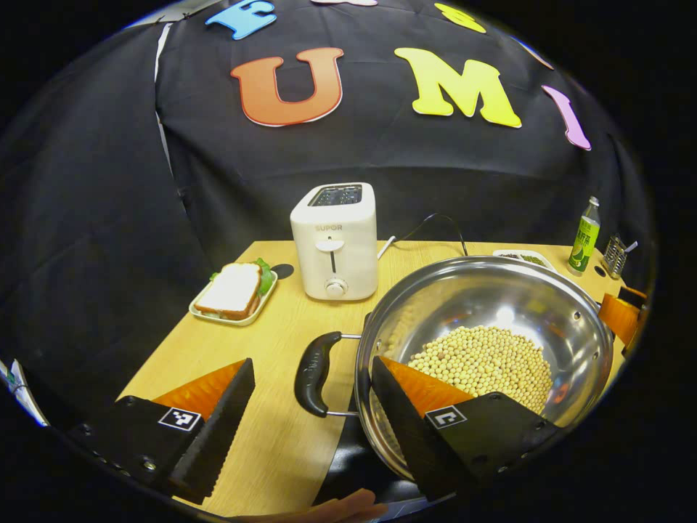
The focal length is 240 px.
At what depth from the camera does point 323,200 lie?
0.34 meters

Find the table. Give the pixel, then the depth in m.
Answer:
[195,348], 0.258 m

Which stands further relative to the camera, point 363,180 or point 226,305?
point 363,180

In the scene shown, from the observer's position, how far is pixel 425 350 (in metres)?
0.21

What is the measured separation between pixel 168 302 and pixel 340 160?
2.092 ft

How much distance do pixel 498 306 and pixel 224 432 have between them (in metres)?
0.28

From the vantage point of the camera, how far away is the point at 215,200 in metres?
0.56

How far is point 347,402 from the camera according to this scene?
0.664 ft

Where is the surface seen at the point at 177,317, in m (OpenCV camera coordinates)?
(-0.494, 0.187, 0.526)

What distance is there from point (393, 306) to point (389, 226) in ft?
1.45

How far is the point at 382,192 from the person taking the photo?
557 mm

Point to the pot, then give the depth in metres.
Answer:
(494, 305), 0.228 metres

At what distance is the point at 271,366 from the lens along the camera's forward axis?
9.66 inches

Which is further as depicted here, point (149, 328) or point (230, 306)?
point (149, 328)

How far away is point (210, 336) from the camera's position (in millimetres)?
282

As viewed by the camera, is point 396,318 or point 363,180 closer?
point 396,318

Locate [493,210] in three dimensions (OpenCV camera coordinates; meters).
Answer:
(0.416, -0.162, 0.551)

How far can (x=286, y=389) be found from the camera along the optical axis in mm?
216

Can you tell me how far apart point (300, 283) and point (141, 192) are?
19.96 inches
